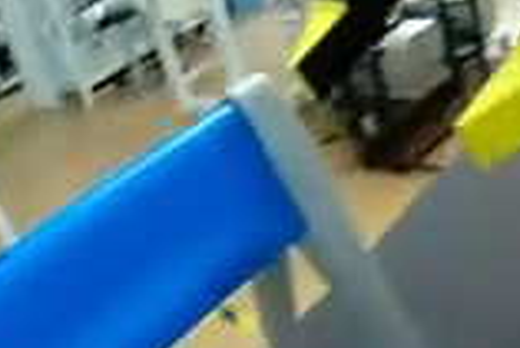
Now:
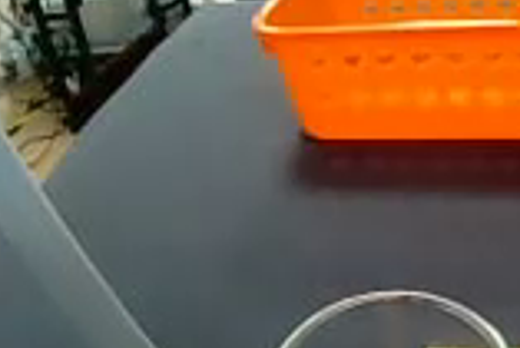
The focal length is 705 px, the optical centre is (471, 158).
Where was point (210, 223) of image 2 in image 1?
[502, 311]
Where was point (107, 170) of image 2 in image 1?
[428, 256]
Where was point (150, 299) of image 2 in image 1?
out of view
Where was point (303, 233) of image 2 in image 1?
out of view
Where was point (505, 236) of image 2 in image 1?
out of view
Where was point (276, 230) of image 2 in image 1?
out of view
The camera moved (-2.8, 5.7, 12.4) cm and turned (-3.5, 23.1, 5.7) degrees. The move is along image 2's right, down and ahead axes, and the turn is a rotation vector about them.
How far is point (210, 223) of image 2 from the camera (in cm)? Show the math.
In image 1: (502, 311)
Lens distortion: too large to triangulate
Depth ≈ 39.9 cm
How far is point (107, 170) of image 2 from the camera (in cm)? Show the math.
In image 1: (428, 256)
Lens distortion: too large to triangulate
Depth ≈ 44.8 cm
